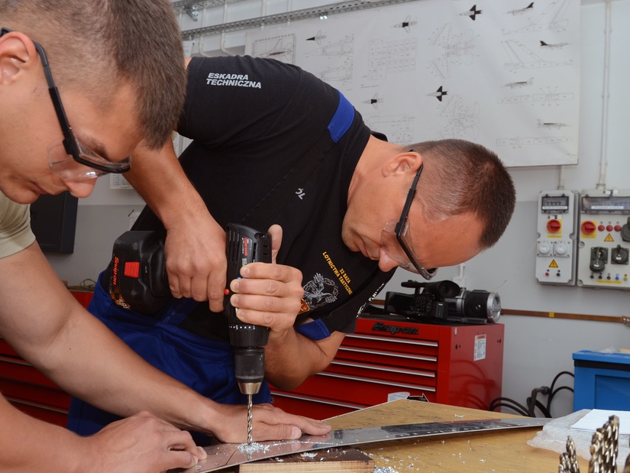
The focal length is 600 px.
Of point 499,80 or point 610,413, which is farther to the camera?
point 499,80

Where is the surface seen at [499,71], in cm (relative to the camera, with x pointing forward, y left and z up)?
(338, -103, 93)

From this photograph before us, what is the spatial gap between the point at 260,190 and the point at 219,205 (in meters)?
0.11

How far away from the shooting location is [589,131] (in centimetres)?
326

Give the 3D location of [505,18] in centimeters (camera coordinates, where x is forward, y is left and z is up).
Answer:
(338, -107, 123)

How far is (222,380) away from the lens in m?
1.46

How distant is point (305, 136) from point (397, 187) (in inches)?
10.0

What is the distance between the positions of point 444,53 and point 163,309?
272 centimetres

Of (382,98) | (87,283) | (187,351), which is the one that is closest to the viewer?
(187,351)

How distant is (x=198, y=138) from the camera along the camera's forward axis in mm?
1366

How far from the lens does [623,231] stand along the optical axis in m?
3.05

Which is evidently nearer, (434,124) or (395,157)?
(395,157)

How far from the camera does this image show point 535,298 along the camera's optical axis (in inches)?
130

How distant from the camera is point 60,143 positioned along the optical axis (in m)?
0.84

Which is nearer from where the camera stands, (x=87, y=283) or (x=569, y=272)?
(x=569, y=272)

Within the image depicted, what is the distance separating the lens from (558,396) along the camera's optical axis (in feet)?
10.5

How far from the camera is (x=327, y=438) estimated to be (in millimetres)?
1229

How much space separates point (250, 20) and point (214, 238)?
347 centimetres

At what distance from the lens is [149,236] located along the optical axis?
134 centimetres

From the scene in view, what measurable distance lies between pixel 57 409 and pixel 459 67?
10.2ft

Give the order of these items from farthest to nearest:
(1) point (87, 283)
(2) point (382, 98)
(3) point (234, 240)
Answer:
(1) point (87, 283) → (2) point (382, 98) → (3) point (234, 240)

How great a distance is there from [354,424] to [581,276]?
214cm

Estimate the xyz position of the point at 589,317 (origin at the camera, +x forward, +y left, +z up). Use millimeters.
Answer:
(3165, -1432, -422)
